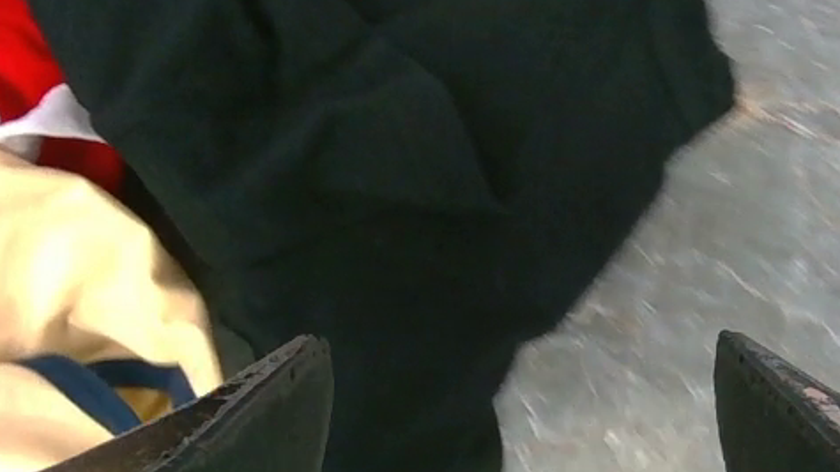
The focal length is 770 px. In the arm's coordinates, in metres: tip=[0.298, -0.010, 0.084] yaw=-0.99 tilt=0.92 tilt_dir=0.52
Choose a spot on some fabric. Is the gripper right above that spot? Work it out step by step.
Fabric: pixel (375, 25)
Going straight down, the gripper lands at: (505, 333)
Gap right in the image ≈ -0.034 m
Gap up in the image ≈ 0.082 m
Image right, in the arm's axes = (cos(yaw), sin(yaw)) = (cos(-0.99), sin(-0.99)) = (0.549, -0.836)
Image up, in the arm's axes = (-sin(yaw), cos(yaw)) = (0.836, 0.549)
Move = gap right * image right + gap up * image up = -0.034 * (0.549, -0.836) + 0.082 * (0.836, 0.549) = (0.050, 0.073) m
Goal = tip + move = (0.298, -0.010) + (0.050, 0.073) = (0.348, 0.063) m
Length of the move = sqrt(0.050^2 + 0.073^2) = 0.088 m
Lined up (within 0.02 m)? 0.088 >= 0.02, so no
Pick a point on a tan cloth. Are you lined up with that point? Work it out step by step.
Tan cloth: pixel (52, 274)
Going straight down, the gripper lands at: (505, 333)
Gap right in the image ≈ -0.110 m
Gap up in the image ≈ 0.017 m
Image right, in the arm's axes = (cos(yaw), sin(yaw)) = (cos(-0.99), sin(-0.99)) = (0.549, -0.836)
Image up, in the arm's axes = (-sin(yaw), cos(yaw)) = (0.836, 0.549)
Move = gap right * image right + gap up * image up = -0.110 * (0.549, -0.836) + 0.017 * (0.836, 0.549) = (-0.046, 0.101) m
Goal = tip + move = (0.298, -0.010) + (-0.046, 0.101) = (0.252, 0.091) m
Length of the move = sqrt((-0.046)^2 + 0.101^2) = 0.111 m
Lined up (within 0.02 m)? 0.111 >= 0.02, so no
